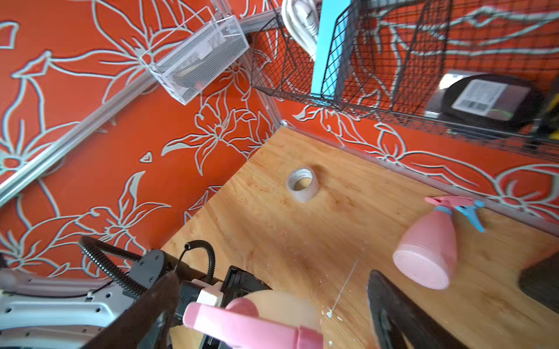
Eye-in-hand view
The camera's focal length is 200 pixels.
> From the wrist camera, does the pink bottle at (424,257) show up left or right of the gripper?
right
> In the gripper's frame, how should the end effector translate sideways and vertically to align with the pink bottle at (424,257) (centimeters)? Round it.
right 25 cm and down 17 cm
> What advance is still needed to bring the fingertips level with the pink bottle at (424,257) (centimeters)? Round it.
about 17 cm
